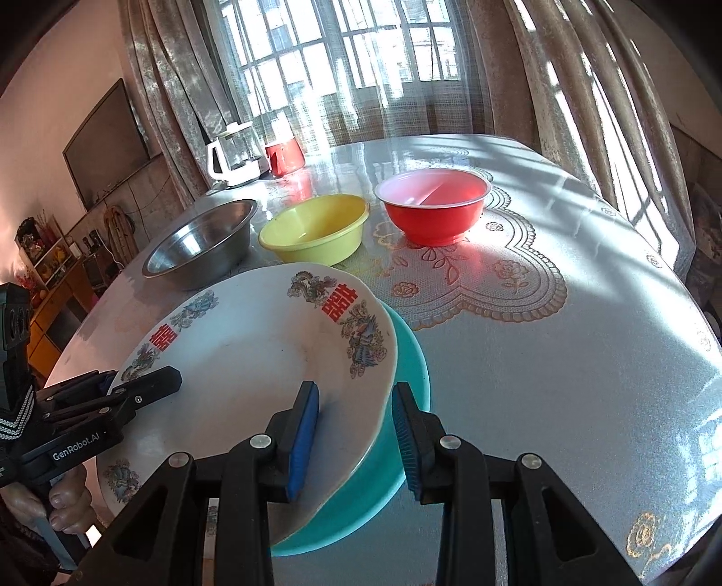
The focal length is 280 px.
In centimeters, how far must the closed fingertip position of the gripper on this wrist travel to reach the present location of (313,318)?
6.0

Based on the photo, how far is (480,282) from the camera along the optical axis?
21.0 centimetres

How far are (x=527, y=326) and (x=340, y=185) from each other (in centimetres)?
39.6

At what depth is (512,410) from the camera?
0.133m

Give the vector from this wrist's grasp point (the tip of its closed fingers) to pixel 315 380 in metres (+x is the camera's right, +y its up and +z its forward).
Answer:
(-0.022, 0.001, 0.017)

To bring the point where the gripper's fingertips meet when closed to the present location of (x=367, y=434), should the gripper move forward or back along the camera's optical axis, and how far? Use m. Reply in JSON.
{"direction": "back", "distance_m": 0.036}

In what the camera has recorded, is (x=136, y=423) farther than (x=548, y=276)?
No

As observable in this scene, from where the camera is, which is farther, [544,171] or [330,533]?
[544,171]

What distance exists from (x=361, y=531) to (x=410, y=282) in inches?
7.32

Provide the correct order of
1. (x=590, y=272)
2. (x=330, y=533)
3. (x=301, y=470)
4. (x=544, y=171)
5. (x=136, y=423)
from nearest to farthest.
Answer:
(x=301, y=470)
(x=330, y=533)
(x=136, y=423)
(x=590, y=272)
(x=544, y=171)

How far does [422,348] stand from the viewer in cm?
17.9

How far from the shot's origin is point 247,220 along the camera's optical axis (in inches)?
10.99

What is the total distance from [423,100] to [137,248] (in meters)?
1.951

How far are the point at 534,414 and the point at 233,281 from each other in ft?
0.739

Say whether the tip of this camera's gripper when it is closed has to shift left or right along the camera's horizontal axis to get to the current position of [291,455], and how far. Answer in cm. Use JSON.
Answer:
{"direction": "left", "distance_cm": 2.0}

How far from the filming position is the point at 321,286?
0.173m

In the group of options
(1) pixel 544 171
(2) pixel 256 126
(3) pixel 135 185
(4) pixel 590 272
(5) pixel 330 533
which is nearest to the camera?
(5) pixel 330 533

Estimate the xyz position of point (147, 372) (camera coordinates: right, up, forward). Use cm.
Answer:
(-15.2, -4.2, 16.0)

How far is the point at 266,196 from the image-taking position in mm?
508

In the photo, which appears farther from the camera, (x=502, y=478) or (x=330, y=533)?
(x=330, y=533)

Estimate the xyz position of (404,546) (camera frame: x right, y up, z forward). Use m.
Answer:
(0.024, -0.110, 0.097)

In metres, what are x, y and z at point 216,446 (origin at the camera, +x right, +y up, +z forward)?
(-0.083, -0.079, 0.139)

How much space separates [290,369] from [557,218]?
13.31 inches

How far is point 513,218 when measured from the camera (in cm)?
27.1

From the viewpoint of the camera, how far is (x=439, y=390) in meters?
0.155

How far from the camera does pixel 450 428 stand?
0.137 meters

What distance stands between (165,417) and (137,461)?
3.9cm
